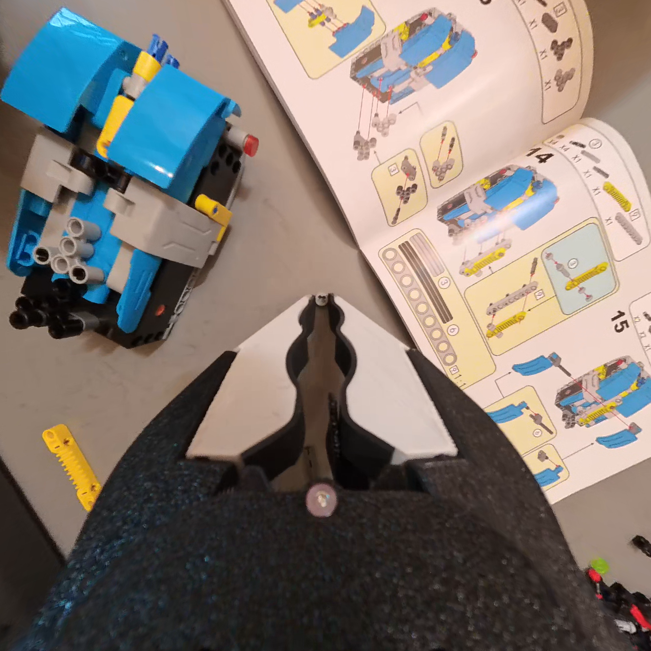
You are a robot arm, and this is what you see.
Of the spot at column 640, row 515 and the spot at column 344, row 179, the more distant from the viewpoint is the spot at column 640, row 515.
Of the spot at column 105, row 158 and the spot at column 1, row 282, the more distant from the viewpoint is the spot at column 1, row 282.
The picture puts the spot at column 145, row 306 at a depth of 12.9 cm.
